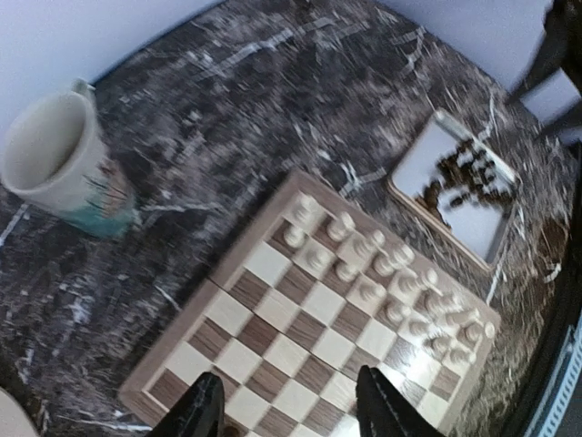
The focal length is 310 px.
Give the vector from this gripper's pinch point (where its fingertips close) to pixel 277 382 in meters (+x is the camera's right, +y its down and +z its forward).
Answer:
(-0.007, 0.086, 0.152)

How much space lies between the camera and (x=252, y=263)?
280mm

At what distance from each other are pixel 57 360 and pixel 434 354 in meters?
0.388

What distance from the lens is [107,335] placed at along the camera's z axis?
0.266 meters

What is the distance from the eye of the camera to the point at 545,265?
13.11 inches

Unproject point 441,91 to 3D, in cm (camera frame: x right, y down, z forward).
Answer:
(24.8, -20.1, 41.9)

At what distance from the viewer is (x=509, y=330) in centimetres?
29.9

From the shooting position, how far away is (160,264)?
0.297 meters

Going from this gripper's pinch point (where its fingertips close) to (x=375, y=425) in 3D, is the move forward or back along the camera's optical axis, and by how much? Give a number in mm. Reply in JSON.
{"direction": "back", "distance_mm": 25}

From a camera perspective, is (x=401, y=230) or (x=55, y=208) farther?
(x=401, y=230)

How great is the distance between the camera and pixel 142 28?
1.310 ft

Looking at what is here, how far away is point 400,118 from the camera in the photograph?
388 millimetres

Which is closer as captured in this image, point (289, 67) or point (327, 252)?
point (327, 252)

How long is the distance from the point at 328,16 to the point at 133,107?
0.356 m

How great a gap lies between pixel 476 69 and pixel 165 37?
54.7 cm

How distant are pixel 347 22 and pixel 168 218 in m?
0.434

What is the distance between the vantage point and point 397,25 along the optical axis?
1.554 feet

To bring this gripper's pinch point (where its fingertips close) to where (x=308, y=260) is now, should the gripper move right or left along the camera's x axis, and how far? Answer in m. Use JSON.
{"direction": "right", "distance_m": 0.021}

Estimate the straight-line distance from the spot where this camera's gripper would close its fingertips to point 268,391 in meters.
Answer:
0.175

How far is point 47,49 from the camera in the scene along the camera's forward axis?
290 mm

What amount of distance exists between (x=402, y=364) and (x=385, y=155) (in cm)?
24.0

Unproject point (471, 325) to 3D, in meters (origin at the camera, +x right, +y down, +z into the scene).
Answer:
(0.194, 0.109, 0.269)

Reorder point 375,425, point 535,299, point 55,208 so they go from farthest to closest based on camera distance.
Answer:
point 535,299 → point 55,208 → point 375,425

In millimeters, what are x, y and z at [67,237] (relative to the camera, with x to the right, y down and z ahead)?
(-244, 20, 295)

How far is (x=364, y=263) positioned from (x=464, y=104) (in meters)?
0.333

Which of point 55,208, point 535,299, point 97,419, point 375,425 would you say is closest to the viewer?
point 375,425

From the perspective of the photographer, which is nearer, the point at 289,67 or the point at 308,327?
the point at 308,327
